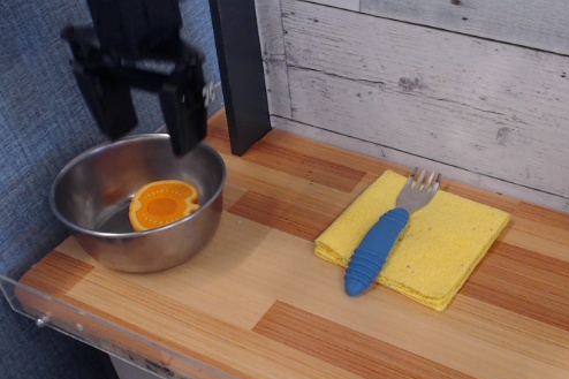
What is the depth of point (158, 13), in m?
0.406
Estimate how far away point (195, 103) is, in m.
0.412
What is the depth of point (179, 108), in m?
0.408
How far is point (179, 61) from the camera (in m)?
0.394
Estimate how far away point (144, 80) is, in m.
0.418
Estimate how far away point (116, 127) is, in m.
0.457
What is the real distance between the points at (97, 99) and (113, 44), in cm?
4.6
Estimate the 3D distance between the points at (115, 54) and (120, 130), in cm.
6.9
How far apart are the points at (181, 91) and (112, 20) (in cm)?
5.2
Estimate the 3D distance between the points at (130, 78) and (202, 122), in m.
0.048
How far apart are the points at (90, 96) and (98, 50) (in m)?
0.035
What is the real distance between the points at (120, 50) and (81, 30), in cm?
4.5
